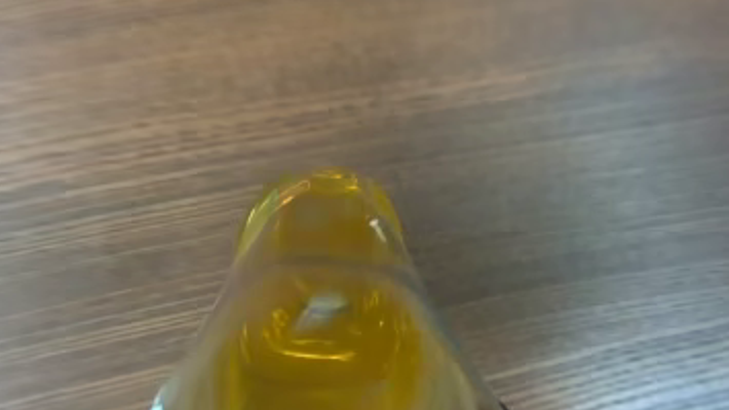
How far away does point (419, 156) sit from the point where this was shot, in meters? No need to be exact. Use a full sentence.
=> Point (419, 156) sits 0.28 m from the camera.
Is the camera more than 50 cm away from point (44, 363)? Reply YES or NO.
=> NO.
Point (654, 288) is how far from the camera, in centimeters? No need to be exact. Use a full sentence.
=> Along the camera's viewing axis, point (654, 288) is 31 cm out.
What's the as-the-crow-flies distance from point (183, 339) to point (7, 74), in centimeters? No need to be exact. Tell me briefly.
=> Straight-line distance, point (183, 339) to point (7, 74): 12 cm.
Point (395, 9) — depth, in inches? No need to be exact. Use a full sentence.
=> In this image, the depth of point (395, 9) is roughly 11 in.
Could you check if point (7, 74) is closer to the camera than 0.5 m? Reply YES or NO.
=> YES.
